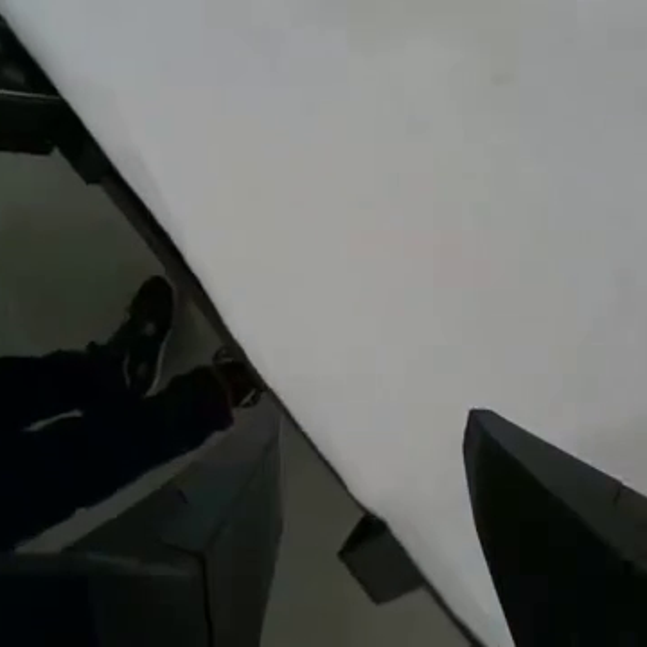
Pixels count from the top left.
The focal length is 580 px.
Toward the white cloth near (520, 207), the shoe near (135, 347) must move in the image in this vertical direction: up.
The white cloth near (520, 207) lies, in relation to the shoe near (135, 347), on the right side of it in the image.
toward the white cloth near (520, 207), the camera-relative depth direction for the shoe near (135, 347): closer
